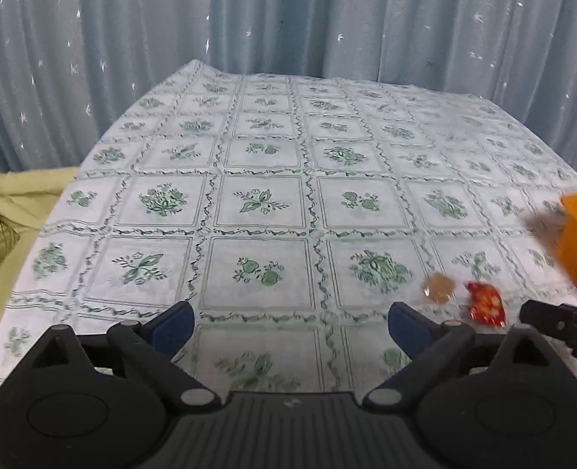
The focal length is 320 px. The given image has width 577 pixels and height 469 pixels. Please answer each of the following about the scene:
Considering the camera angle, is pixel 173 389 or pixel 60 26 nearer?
pixel 173 389

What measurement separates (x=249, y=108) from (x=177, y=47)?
0.33 m

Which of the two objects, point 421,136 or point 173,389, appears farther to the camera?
point 421,136

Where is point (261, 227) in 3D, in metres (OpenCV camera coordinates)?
(-0.025, -0.007, 0.291)

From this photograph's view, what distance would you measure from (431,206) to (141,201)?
1.008 ft

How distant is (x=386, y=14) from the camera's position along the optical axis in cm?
57.2

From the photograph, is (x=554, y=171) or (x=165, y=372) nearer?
(x=165, y=372)

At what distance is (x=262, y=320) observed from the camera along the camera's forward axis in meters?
0.22

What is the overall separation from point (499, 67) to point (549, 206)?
0.57 m

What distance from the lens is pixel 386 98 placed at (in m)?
0.57

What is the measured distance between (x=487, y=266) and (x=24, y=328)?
0.42 m

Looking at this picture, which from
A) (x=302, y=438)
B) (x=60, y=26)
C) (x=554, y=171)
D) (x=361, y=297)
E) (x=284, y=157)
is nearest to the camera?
(x=302, y=438)

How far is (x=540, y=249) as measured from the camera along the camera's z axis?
284mm

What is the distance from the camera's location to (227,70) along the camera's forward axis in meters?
0.67

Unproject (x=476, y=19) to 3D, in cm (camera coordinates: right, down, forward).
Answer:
(46.1, -52.3, 55.5)

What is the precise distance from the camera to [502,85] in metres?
0.73

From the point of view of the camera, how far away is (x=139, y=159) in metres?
0.36

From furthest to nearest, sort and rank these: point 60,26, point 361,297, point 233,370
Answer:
point 60,26
point 361,297
point 233,370

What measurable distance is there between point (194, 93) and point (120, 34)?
309 mm

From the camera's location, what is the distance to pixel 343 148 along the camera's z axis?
0.40m

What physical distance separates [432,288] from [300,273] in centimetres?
10.9

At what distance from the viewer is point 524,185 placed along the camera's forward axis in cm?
37.4

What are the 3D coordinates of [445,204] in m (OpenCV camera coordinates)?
(0.176, -0.033, 0.330)
